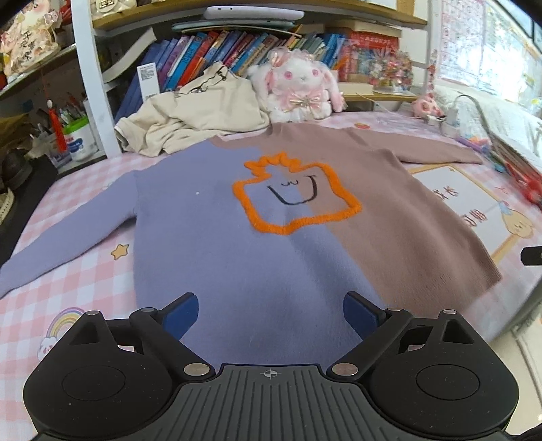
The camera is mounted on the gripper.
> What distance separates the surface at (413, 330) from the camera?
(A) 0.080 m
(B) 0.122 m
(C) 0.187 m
A
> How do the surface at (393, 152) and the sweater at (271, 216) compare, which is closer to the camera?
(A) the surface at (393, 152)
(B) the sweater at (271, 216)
B
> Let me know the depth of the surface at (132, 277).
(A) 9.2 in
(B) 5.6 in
A
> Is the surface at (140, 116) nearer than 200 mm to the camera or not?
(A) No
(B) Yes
A
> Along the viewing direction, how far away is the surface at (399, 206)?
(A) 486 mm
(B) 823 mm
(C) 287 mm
C
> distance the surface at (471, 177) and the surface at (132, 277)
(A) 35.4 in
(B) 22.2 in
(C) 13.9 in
B
